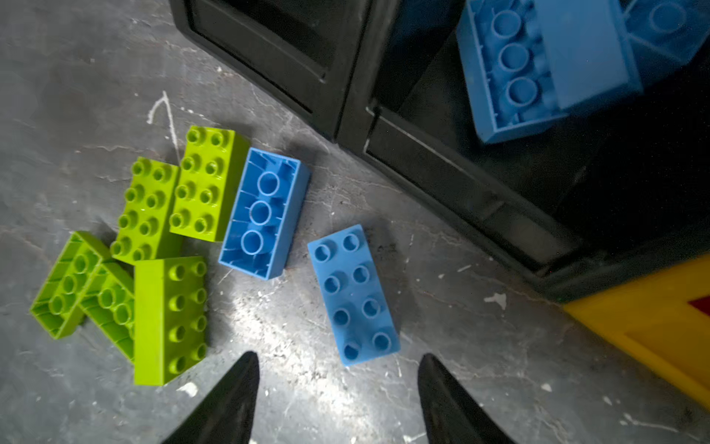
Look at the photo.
> The lime green lego at (x=215, y=151) gets reached by a sideways scan starting at the image centre if the scan goes which way, left or right?
left
> If a line-scan sensor read this frame column by column starting from the left edge, which would it capture first, the green brick at (x=146, y=241) or the blue brick at (x=341, y=258)?
the green brick
> To drag the blue brick at (x=341, y=258) away from the lime green lego at (x=215, y=151), should I pull it leftward in the picture?
no
> Sweeping upward from the bottom border of the picture, would the green brick at (x=146, y=241) be reached after the lime green lego at (x=215, y=151)?
no
